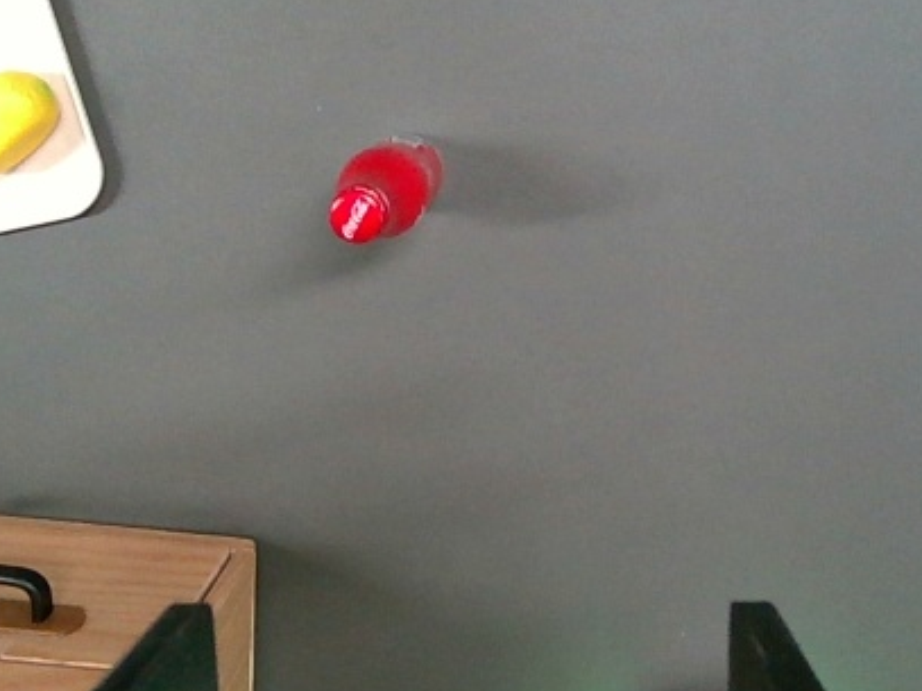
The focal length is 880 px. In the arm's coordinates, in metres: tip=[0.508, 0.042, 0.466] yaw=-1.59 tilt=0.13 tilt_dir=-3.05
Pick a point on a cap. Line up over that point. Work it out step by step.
Cap: at (359, 209)
Spot straight below the gripper: (495, 221)
Offset right in the picture ≈ -0.066 m
Offset up in the picture ≈ 0.033 m
Picture right, in the arm's axes = (cos(yaw), sin(yaw)) = (cos(-1.59), sin(-1.59)) = (-0.019, -1.000)
Picture up, in the arm's axes = (-sin(yaw), cos(yaw)) = (1.000, -0.019)
Move = offset right · picture right + offset up · picture up = -0.066 · (-0.019, -1.000) + 0.033 · (1.000, -0.019) = (0.034, 0.065) m
Target = tip + move = (0.508, 0.042) + (0.034, 0.065) = (0.542, 0.107) m
Distance to move = √(0.034² + 0.065²) = 0.073 m
Lined up already (within 0.02 m)? 0.073 ≥ 0.02, so no
